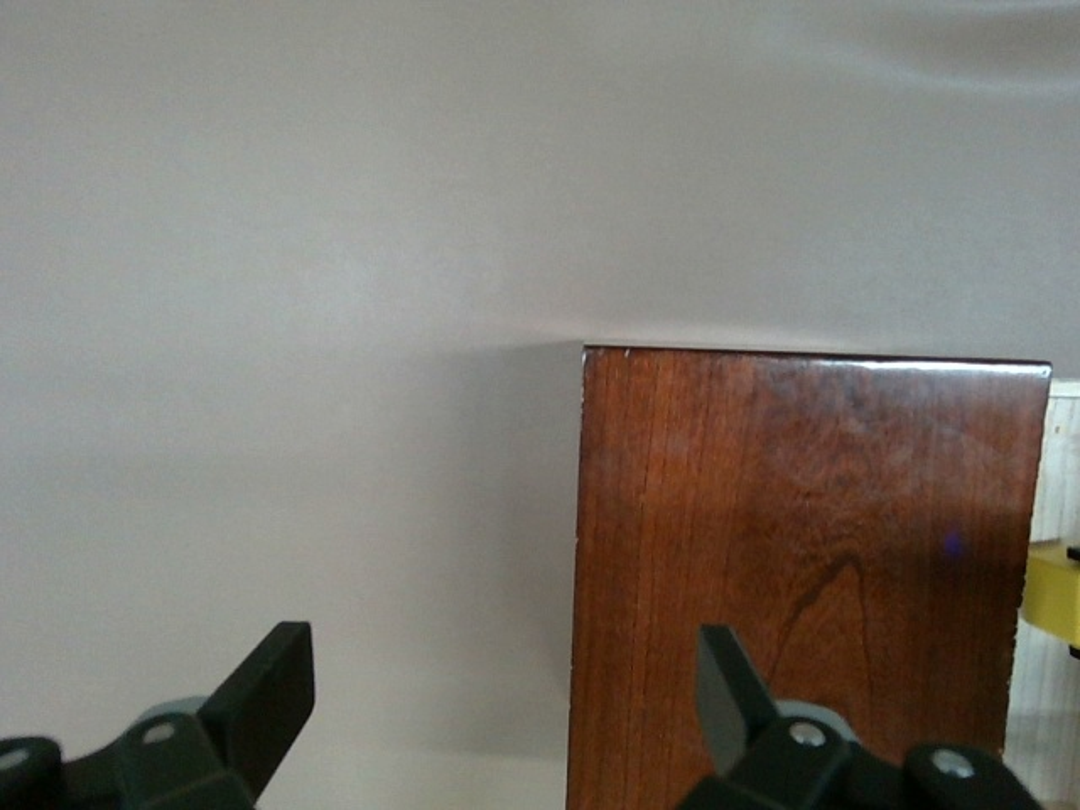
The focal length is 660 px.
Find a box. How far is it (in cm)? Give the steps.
Pixel: (809, 539)
Edge pixels: (574, 577), (1019, 594)
Span in pixels = sqrt((1019 - 574)**2 + (594 - 577)**2) = 445 px
True span ~ 25.6 cm
Depth = focal length * true span / span in pixels = 660 * 25.6 / 445 = 38.0 cm
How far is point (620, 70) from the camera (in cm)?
55.4
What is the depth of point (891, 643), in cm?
38.0
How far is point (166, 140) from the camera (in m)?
0.585
